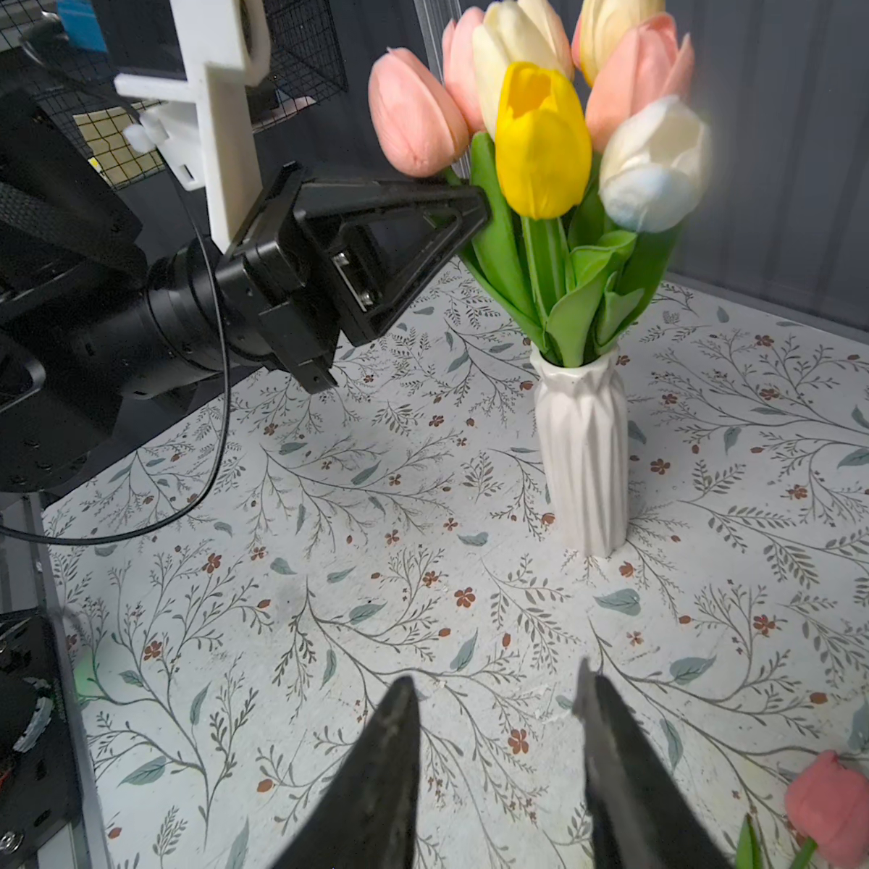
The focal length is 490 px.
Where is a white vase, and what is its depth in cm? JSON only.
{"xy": [582, 408], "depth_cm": 28.9}
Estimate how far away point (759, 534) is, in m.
0.377
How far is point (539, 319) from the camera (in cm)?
24.2
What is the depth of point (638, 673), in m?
0.330
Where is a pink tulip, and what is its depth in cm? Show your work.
Position in the image: (418, 122)
Endpoints: (376, 133), (446, 91)
Size in the image = sqrt((446 - 376)^2 + (133 - 91)^2) = 82 px
Actual size: about 3.1 cm
Depth = focal length * actual size / size in the image = 490 * 3.1 / 82 = 18.5 cm
